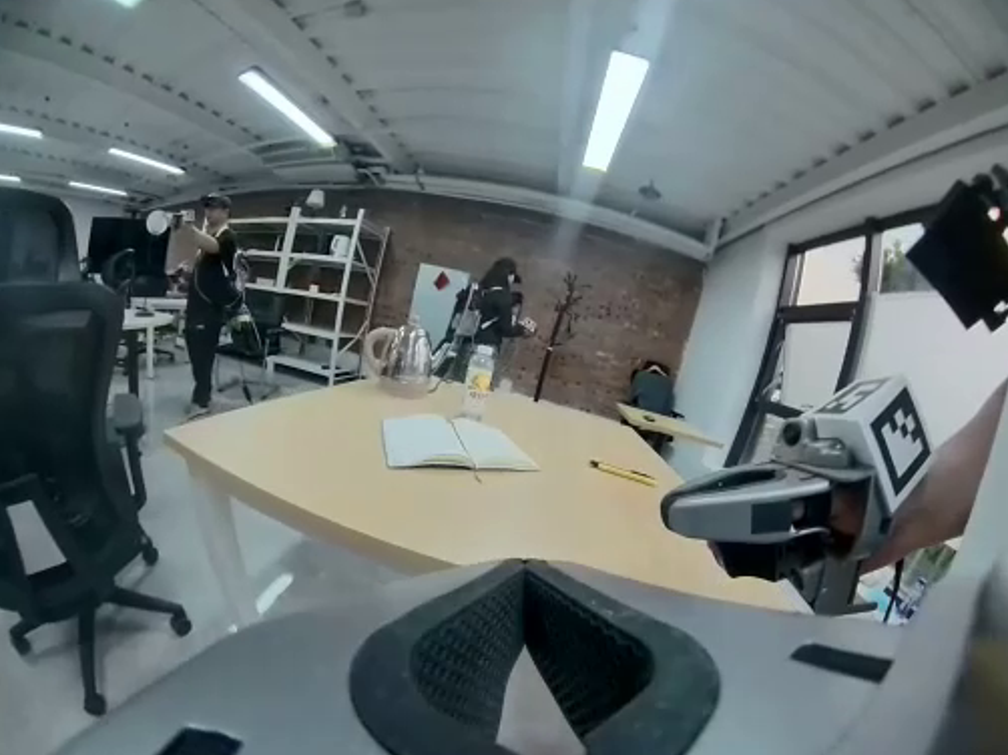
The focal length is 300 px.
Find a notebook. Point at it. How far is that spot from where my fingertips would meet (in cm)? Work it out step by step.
Where the fingertips would meet: pixel (534, 556), depth ~ 11.0 cm
Notebook: pixel (426, 438), depth ~ 55.4 cm
Ahead = object depth - fingertip depth = 55.4 - 11.0 = 44.4 cm
Right of the fingertips ~ -17.1 cm
Down from the fingertips ~ -1.4 cm
Total distance = sqrt(ahead**2 + right**2 + down**2) = sqrt(44.4**2 + (-17.1)**2 + (-1.4)**2) = 47.6 cm
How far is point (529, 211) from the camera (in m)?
2.985
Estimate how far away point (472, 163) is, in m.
2.710
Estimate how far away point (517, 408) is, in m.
1.027
